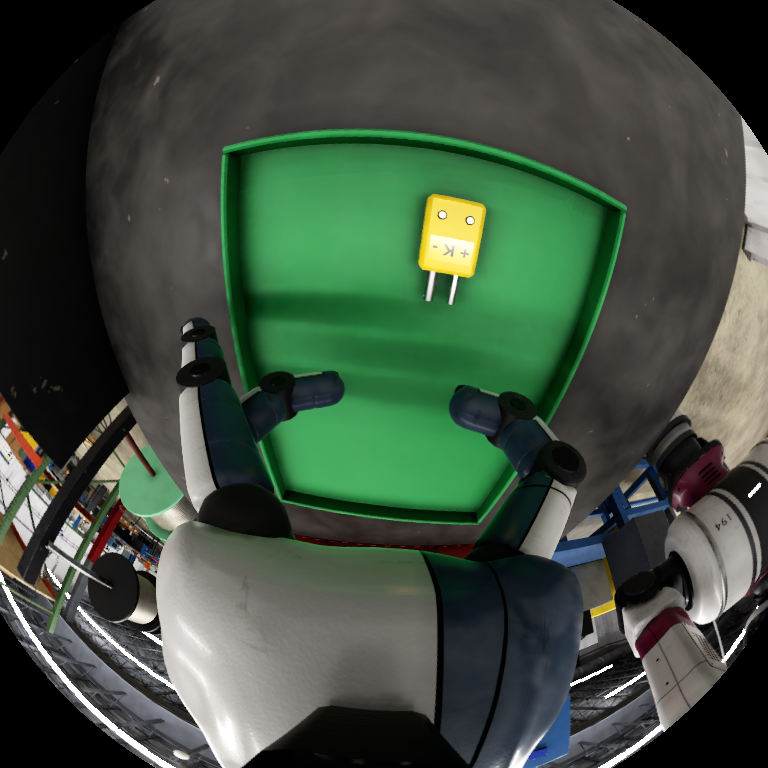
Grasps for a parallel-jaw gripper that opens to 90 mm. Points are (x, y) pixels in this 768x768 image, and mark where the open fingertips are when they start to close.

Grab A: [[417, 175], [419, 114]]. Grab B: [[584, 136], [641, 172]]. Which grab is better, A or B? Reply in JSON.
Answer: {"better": "A", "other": "misses"}

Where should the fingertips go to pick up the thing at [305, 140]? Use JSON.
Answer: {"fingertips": [[431, 171], [437, 120]]}

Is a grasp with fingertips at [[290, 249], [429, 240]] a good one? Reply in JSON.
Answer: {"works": false, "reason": "finger_hits_object"}

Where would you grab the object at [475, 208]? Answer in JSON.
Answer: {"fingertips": [[395, 242], [493, 259]]}

